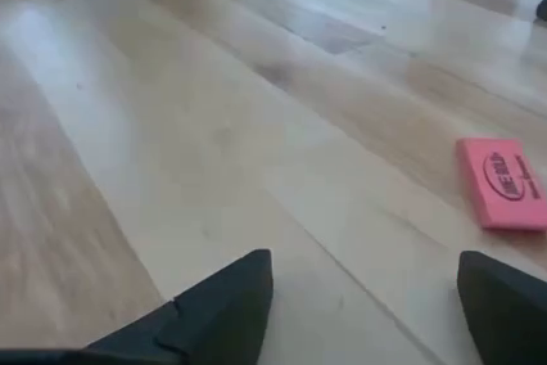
Input: From the hand camera, give the pink eraser at pixel <511, 203>'s vertical offset from the gripper centerline.
Output: Up: 0.8 centimeters
Input: Test item: indicate whether the pink eraser at pixel <511, 203> is located left or right of the gripper.
Options: left | right
Output: right
Input: What's the range from the camera to the pink eraser at pixel <511, 203>?
Options: 23.4 centimeters | 3.7 centimeters | 12.7 centimeters | 6.9 centimeters
Output: 12.7 centimeters
